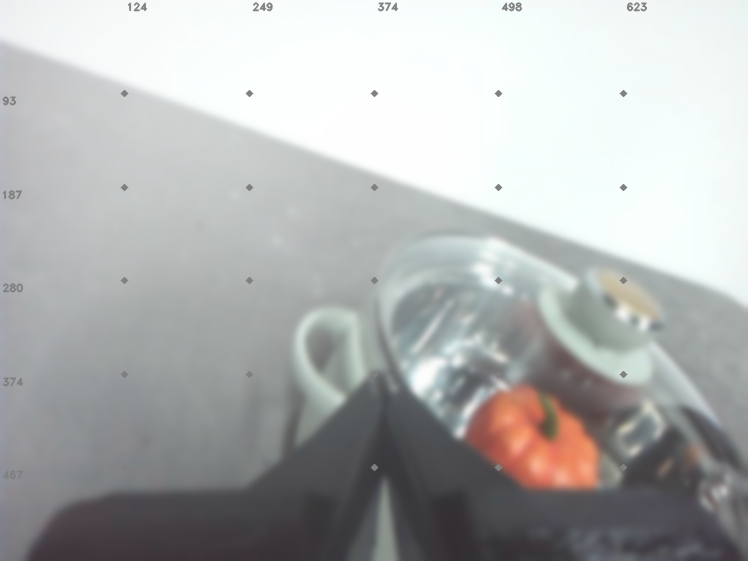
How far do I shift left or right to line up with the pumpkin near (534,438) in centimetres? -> 8.4 centimetres to the right
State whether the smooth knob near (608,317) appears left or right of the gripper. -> Right
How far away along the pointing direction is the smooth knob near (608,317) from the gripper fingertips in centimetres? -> 12.5 centimetres
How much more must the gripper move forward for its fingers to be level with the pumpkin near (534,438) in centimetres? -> 13.1 centimetres
